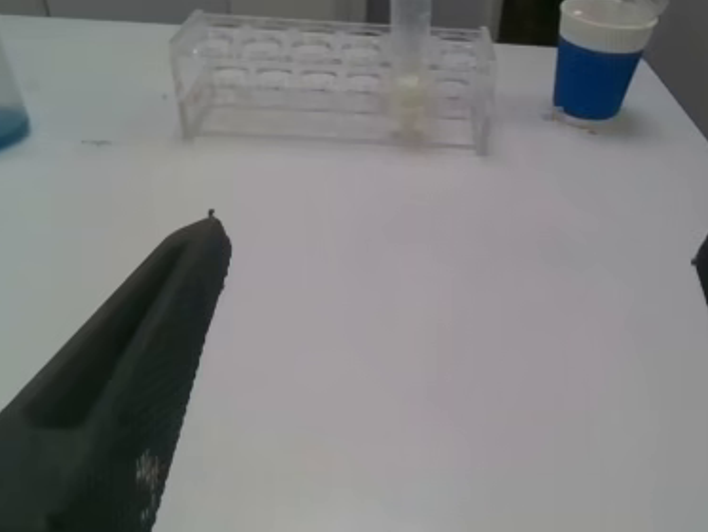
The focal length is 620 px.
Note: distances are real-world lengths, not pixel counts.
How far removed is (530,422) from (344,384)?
9.3 cm

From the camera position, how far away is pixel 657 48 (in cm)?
148.9

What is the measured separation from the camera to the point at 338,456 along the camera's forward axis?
0.28 metres

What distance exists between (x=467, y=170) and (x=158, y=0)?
3.845 feet

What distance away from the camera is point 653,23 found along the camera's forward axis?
464 millimetres

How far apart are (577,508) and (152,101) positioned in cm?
46.0

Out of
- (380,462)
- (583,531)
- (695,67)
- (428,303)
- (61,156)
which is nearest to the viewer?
(583,531)

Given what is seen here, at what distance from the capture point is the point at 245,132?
1.636 feet

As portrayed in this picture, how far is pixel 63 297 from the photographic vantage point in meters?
0.36

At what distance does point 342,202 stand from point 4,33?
453mm

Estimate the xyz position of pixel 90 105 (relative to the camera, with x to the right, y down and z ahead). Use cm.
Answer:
(-21.9, -13.4, 53.7)

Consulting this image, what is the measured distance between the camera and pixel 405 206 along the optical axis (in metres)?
0.43

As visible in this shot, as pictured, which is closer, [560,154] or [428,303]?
[428,303]

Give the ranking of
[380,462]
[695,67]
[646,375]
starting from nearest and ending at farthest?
[380,462], [646,375], [695,67]

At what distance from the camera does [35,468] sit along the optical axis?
72mm

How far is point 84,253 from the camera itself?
0.39m

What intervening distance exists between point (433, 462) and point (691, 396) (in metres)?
0.14

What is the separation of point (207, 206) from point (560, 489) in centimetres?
28.4

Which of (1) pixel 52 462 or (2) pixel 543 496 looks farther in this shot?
(2) pixel 543 496

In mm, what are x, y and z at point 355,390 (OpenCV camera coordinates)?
(2, 62, 306)

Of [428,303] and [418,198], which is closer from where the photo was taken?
[428,303]

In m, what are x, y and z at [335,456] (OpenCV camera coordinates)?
(-0.008, 0.086, 0.278)

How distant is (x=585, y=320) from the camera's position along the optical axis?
34.1 centimetres
